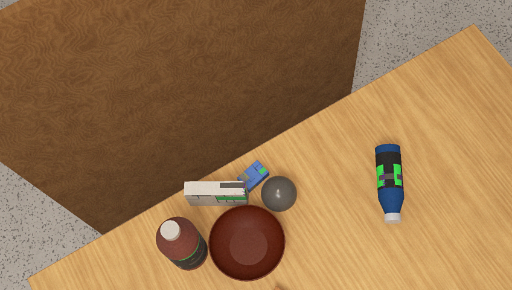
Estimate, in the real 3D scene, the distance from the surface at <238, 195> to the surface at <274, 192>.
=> ~0.06 m
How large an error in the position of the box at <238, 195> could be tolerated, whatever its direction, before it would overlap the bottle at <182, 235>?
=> ~0.05 m
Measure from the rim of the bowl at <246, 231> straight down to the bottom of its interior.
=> ~0.04 m
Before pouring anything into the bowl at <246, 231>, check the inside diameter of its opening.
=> ~0.13 m
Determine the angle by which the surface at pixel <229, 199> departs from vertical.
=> ~0 deg
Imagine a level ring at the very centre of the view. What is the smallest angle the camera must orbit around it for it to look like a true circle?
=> ~22 deg
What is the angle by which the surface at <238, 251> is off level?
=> ~0 deg
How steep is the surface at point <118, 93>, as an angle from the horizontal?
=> ~90 deg
